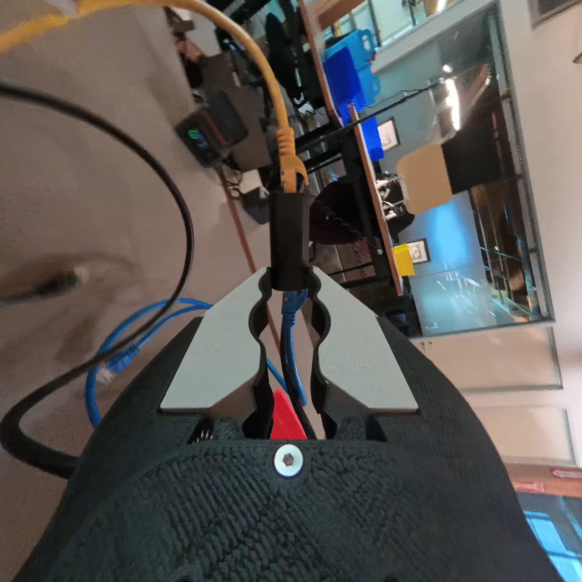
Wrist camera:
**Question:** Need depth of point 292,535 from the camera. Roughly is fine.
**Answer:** 0.04 m.

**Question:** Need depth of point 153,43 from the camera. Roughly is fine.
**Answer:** 0.40 m.

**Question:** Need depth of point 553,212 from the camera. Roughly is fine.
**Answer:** 2.83 m.

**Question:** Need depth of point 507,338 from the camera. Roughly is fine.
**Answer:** 3.37 m.

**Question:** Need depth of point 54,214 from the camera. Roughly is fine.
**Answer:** 0.23 m.

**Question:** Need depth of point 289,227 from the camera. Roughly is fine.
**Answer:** 0.12 m.

